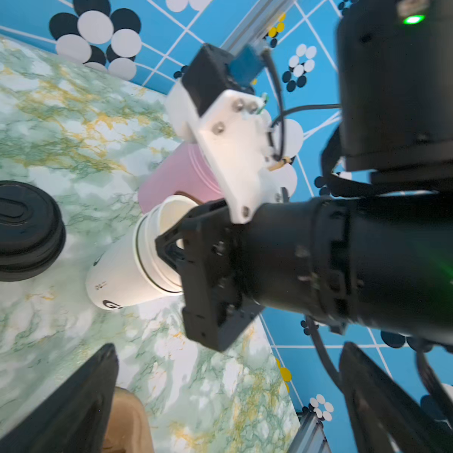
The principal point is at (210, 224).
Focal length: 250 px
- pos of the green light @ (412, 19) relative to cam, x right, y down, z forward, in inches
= [2.4, -2.3, 3.2]
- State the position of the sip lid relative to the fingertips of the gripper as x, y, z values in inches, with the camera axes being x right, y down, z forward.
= [-8.3, -1.6, 5.8]
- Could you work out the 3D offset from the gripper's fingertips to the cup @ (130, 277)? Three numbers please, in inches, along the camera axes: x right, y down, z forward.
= [-3.7, 0.4, 6.0]
